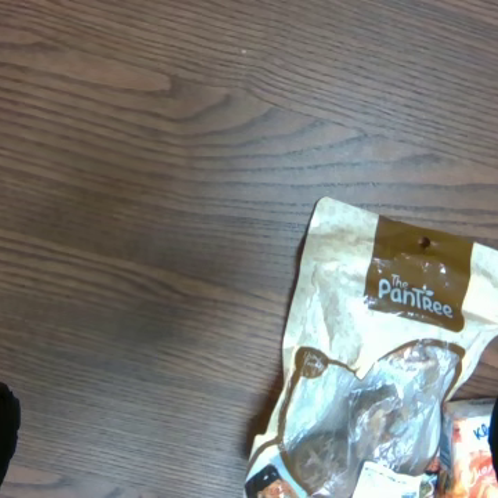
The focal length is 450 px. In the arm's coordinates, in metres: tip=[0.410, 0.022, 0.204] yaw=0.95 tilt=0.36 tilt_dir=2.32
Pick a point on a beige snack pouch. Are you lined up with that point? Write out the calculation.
Beige snack pouch: at (407, 295)
Where the gripper would land: (224, 269)
Error right in the picture ≈ 0.116 m
Error up in the picture ≈ -0.014 m
Picture right, in the arm's axes = (cos(yaw), sin(yaw)) = (cos(0.95), sin(0.95)) = (0.582, 0.813)
Picture up, in the arm's axes = (-sin(yaw), cos(yaw)) = (-0.813, 0.582)
Move = error right × picture right + error up × picture up = 0.116 × (0.582, 0.813) + (-0.014) × (-0.813, 0.582) = (0.079, 0.086) m
New position = tip + move = (0.410, 0.022) + (0.079, 0.086) = (0.489, 0.108) m
Distance to move = √(0.079² + 0.086²) = 0.117 m
Lined up (within 0.02 m)? 0.117 ≥ 0.02, so no
